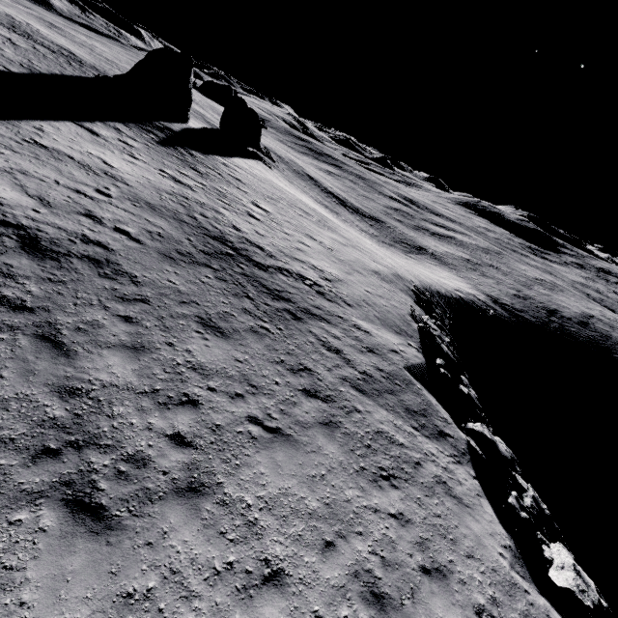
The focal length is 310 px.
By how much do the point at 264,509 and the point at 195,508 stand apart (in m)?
1.42

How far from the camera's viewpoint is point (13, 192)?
11297mm

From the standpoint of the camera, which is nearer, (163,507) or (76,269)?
(163,507)

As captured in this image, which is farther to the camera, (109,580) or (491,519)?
(491,519)

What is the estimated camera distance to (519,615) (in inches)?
278

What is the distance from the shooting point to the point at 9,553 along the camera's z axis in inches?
182

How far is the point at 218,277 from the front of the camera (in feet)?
42.7

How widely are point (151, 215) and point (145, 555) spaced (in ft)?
44.2

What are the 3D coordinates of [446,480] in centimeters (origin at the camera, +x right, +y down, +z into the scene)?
(426, 531, 957)

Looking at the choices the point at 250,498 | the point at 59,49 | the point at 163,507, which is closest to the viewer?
the point at 163,507

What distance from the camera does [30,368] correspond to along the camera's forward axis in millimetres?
6766

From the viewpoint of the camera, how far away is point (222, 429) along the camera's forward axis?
7.69 meters

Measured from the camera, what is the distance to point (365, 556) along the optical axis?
6680 mm

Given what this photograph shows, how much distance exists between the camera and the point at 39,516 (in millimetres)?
5074

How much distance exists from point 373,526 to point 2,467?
747 cm

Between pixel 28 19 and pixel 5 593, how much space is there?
195ft

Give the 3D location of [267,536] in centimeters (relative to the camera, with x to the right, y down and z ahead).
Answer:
(-83, 457, 621)

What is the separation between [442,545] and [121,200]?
17.6 metres

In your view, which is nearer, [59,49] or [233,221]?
[233,221]

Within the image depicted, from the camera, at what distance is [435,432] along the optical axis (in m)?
11.5

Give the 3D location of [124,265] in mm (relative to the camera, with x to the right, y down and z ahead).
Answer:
(-6522, -1550, 10898)

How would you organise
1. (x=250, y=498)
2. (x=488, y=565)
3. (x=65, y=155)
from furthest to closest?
(x=65, y=155), (x=488, y=565), (x=250, y=498)

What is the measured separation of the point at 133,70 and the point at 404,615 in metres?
45.7
